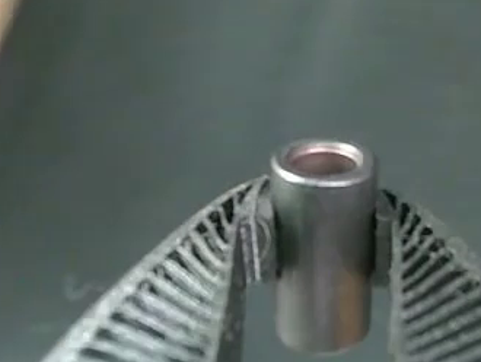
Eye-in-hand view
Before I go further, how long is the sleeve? approximately 4 centimetres
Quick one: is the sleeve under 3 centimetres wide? yes
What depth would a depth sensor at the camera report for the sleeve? approximately 12 centimetres
